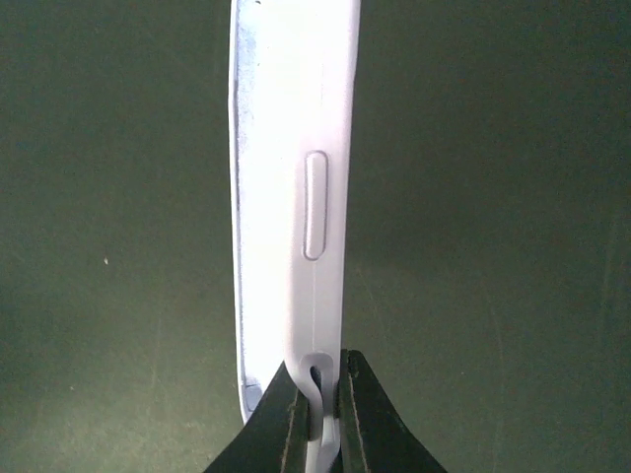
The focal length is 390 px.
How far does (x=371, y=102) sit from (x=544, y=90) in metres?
0.100

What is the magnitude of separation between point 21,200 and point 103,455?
0.174 metres

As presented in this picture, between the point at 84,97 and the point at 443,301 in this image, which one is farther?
the point at 84,97

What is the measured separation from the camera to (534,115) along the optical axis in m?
0.220

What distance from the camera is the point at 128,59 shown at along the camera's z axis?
25.2 cm

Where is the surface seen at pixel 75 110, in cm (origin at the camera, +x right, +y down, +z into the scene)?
(-15.7, -8.5, 25.4)

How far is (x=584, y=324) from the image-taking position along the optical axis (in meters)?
0.211

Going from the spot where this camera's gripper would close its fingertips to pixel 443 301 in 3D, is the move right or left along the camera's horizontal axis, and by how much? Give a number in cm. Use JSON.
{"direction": "right", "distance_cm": 7.2}

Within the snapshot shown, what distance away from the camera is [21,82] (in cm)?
26.0

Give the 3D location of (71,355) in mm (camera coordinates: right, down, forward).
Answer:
(-154, 75, 245)

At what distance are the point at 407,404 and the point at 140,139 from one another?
0.758 ft

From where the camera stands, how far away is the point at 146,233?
0.243 meters

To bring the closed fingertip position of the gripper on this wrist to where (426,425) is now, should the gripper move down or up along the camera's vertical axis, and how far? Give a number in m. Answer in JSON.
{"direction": "down", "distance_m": 0.073}

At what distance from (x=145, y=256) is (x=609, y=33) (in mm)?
304

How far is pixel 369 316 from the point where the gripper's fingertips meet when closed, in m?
0.133

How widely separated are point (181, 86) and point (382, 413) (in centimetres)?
24.2

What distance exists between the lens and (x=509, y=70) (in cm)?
22.3

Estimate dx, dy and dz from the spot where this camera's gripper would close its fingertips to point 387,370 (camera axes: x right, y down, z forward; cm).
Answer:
(4.1, 4.3, 12.6)

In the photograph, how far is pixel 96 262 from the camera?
24.6 centimetres

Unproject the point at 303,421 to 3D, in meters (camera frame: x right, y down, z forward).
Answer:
(-0.002, 0.034, 0.070)

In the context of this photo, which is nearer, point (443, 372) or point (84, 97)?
point (443, 372)

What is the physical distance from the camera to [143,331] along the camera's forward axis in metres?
0.240

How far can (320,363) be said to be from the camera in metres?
0.064

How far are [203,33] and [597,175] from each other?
0.252 meters

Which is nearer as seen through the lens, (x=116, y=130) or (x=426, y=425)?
(x=426, y=425)
